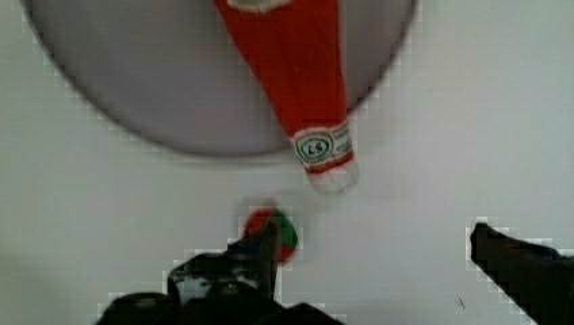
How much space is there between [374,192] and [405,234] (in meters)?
0.03

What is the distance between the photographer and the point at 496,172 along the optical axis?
286mm

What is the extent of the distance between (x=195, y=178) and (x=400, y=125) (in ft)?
0.48

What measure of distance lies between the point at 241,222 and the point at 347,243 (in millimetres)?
72

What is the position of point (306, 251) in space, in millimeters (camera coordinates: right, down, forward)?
(9, 61, 276)

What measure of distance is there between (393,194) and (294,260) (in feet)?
0.26

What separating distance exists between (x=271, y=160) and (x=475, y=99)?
0.15m

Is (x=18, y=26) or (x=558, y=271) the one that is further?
(x=18, y=26)

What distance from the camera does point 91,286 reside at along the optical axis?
26.9cm

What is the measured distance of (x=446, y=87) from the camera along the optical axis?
0.978 ft

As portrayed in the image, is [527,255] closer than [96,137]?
Yes

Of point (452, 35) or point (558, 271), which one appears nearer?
point (558, 271)

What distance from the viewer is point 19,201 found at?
28.1 centimetres

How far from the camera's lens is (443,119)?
11.56 inches

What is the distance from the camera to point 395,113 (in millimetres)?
294

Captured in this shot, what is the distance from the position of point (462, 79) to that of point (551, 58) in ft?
0.22

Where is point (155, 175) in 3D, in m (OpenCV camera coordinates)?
(-0.094, 0.012, 0.285)

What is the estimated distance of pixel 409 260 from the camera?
0.897 feet

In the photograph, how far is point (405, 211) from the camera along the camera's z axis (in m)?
0.28

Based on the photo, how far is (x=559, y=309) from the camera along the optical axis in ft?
0.40

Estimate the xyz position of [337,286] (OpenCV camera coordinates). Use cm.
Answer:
(2.9, 8.3, 26.9)
